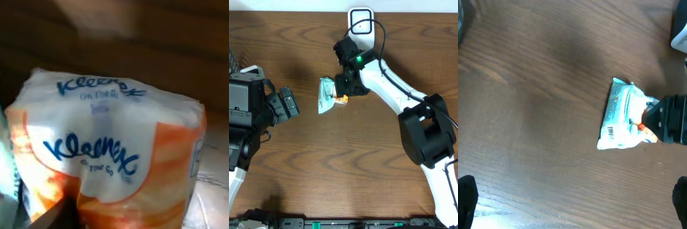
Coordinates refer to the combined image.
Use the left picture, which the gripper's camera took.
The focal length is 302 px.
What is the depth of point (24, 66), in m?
0.101
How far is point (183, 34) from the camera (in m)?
0.090
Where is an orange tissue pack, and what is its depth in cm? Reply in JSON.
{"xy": [112, 165], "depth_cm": 7.9}
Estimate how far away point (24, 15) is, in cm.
9.6
